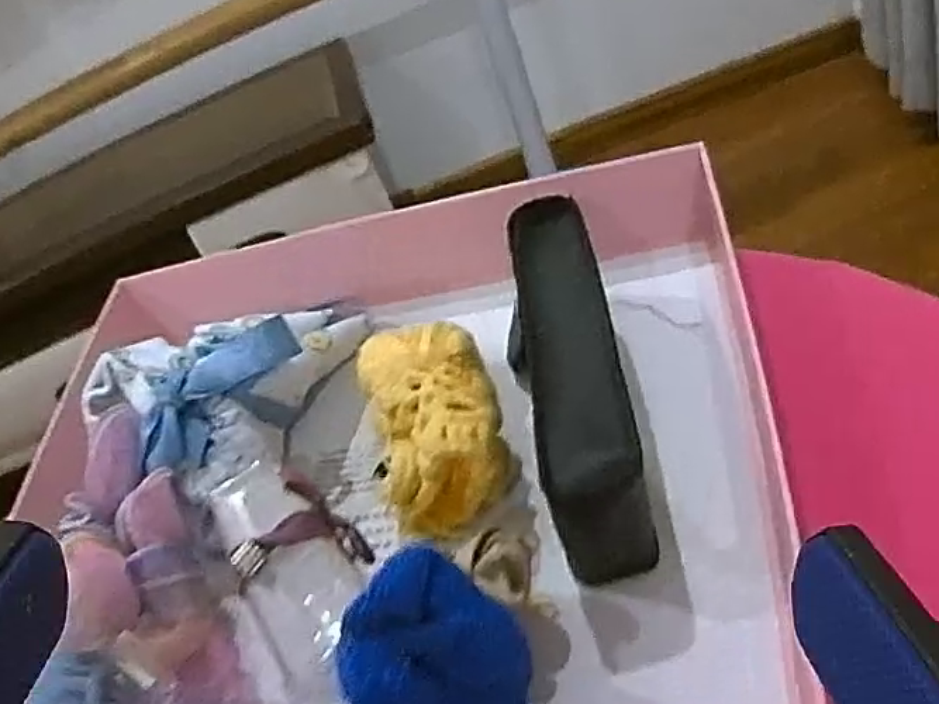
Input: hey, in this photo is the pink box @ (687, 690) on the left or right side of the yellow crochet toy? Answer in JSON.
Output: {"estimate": "right"}
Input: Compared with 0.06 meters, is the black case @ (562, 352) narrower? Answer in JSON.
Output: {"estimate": true}
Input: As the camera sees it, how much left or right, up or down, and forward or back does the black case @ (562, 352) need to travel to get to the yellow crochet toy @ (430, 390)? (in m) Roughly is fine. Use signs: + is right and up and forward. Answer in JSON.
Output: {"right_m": -0.04, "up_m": -0.01, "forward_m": 0.02}
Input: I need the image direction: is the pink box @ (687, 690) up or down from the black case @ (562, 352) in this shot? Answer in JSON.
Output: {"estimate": "down"}
